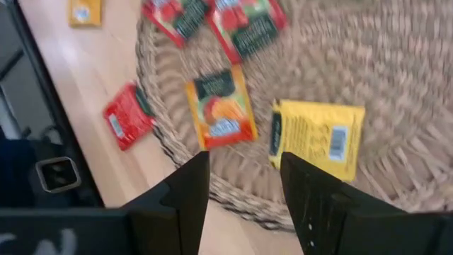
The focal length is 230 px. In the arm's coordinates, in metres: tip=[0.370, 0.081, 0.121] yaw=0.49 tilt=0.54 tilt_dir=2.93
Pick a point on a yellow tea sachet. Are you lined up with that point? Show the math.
Yellow tea sachet: pixel (316, 127)
Where the gripper would land: (288, 143)
Offset right in the picture ≈ 0.024 m
Offset up in the picture ≈ 0.015 m
Picture right, in the arm's axes = (cos(yaw), sin(yaw)) = (cos(0.49), sin(0.49)) = (0.882, 0.471)
Picture up, in the arm's axes = (-sin(yaw), cos(yaw)) = (-0.471, 0.882)
Move = offset right × picture right + offset up × picture up = 0.024 × (0.882, 0.471) + 0.015 × (-0.471, 0.882) = (0.014, 0.025) m
Target = tip + move = (0.370, 0.081) + (0.014, 0.025) = (0.384, 0.106) m
Distance to move = √(0.014² + 0.025²) = 0.029 m
Lined up (within 0.02 m)? 0.029 ≥ 0.02, so no
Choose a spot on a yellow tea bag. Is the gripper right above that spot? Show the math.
Yellow tea bag: pixel (83, 13)
Where the gripper would land: (288, 143)
Offset right in the picture ≈ -0.277 m
Offset up in the picture ≈ 0.168 m
Picture right, in the arm's axes = (cos(yaw), sin(yaw)) = (cos(0.49), sin(0.49)) = (0.882, 0.471)
Picture up, in the arm's axes = (-sin(yaw), cos(yaw)) = (-0.471, 0.882)
Move = offset right × picture right + offset up × picture up = -0.277 × (0.882, 0.471) + 0.168 × (-0.471, 0.882) = (-0.323, 0.018) m
Target = tip + move = (0.370, 0.081) + (-0.323, 0.018) = (0.047, 0.099) m
Distance to move = √((-0.323)² + 0.018²) = 0.324 m
Lined up (within 0.02 m)? 0.324 ≥ 0.02, so no
